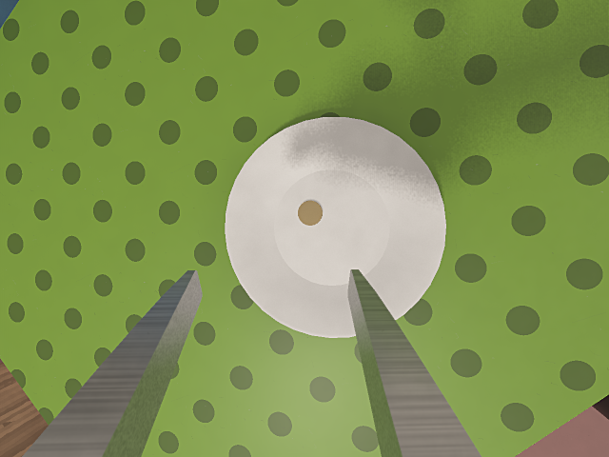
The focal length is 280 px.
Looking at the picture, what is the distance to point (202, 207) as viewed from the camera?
0.276m

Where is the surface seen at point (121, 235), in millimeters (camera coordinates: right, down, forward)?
(-191, 7, 295)

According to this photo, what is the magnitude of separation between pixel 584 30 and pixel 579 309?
0.209 meters

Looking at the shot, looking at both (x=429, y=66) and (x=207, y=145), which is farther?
(x=207, y=145)

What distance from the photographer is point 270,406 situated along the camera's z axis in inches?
10.61

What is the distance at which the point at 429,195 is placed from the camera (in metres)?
0.216

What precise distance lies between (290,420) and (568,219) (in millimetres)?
290

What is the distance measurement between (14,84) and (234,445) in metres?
0.454

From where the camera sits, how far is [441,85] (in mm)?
230

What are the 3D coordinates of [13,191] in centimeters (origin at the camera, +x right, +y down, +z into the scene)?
(-33.0, -4.2, 32.1)

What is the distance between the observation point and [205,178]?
274 millimetres

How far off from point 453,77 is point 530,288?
0.179m

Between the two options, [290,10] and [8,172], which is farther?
[8,172]

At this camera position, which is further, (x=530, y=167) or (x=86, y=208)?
(x=86, y=208)

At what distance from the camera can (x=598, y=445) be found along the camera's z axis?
3.292ft

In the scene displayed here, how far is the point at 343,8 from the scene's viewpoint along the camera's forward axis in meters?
0.243

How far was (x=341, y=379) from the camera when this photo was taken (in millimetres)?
255
